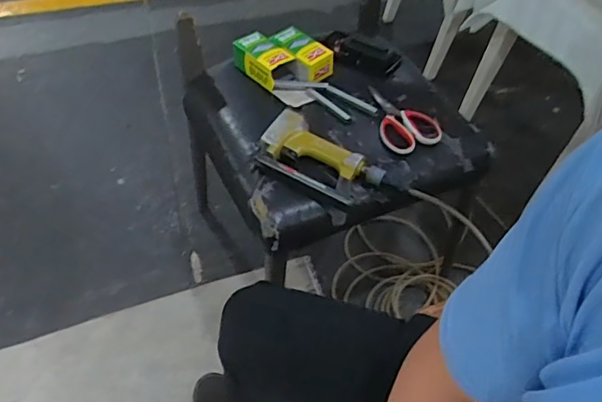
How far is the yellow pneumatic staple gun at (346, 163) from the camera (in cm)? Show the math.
Opposite edges: (274, 120), (409, 188)
Physical size ≈ 24.4 cm
Apparent size = √((409 - 274)² + (188 - 120)²) = 151 px
Focal length ≈ 510 px
Depth = focal length × physical size / apparent size = 510 × 24.4 / 151 = 82.4 cm
